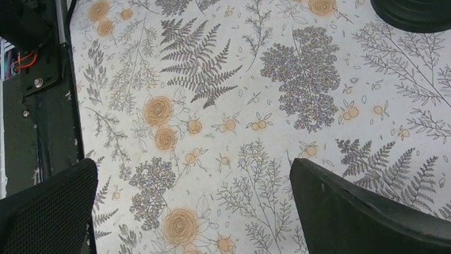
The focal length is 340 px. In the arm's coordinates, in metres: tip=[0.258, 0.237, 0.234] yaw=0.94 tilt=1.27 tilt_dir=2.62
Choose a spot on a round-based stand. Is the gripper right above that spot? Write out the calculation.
Round-based stand: pixel (423, 5)
Spot straight below the gripper: (268, 220)
Error right in the image: about 0.181 m
Error up in the image: about 0.210 m
Image right, in the arm's axes = (cos(yaw), sin(yaw)) = (cos(0.94), sin(0.94)) = (0.590, 0.808)
Image up, in the arm's axes = (-sin(yaw), cos(yaw)) = (-0.808, 0.590)
Move = error right * image right + error up * image up = 0.181 * (0.590, 0.808) + 0.210 * (-0.808, 0.590) = (-0.063, 0.270) m
Target = tip + move = (0.258, 0.237) + (-0.063, 0.270) = (0.195, 0.507) m
Distance to move = sqrt((-0.063)^2 + 0.270^2) = 0.277 m
Lined up (within 0.02 m)? 0.277 >= 0.02, so no
